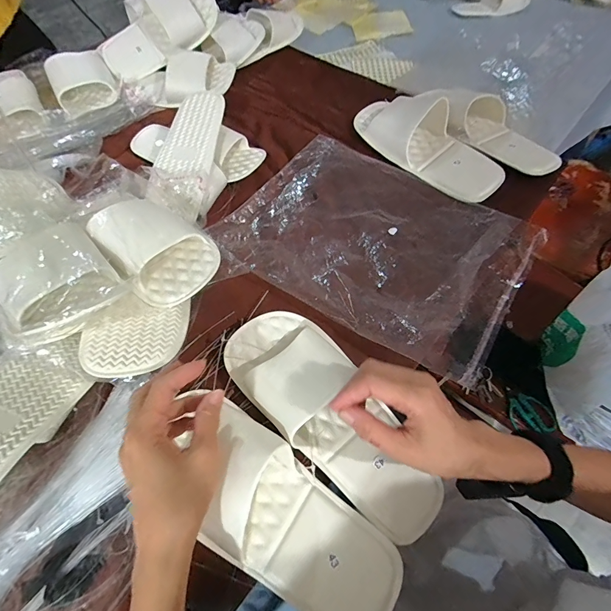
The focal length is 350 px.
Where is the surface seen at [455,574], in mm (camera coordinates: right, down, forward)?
(172, 308, 395)

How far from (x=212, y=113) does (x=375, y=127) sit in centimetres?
26.5

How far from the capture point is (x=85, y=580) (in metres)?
0.299

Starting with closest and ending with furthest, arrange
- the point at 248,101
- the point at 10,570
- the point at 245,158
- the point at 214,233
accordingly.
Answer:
the point at 10,570 → the point at 214,233 → the point at 245,158 → the point at 248,101

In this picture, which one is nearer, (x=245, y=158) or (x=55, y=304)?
(x=55, y=304)

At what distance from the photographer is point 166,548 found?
0.725 ft

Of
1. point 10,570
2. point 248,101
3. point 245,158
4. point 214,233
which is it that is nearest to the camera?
point 10,570

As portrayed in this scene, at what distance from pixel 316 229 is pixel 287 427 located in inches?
11.45

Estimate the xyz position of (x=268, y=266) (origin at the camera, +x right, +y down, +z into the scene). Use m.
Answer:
(-0.049, -0.051, 0.454)

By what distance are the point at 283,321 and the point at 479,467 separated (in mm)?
239

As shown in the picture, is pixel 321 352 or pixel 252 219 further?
pixel 252 219

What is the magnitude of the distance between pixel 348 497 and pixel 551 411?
0.582 metres

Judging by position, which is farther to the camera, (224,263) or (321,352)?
(224,263)

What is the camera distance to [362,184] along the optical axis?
1.750ft

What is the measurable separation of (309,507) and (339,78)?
30.23 inches

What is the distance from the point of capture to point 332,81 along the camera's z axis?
2.303 ft

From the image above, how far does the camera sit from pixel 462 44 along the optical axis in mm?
854

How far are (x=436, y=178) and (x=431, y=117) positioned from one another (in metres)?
0.116

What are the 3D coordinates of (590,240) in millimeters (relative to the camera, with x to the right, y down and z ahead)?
(757, -172, 916)

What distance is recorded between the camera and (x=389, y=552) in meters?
0.308

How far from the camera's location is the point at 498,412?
70.6cm

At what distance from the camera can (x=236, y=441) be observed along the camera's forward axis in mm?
309

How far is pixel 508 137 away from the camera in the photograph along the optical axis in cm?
57.4
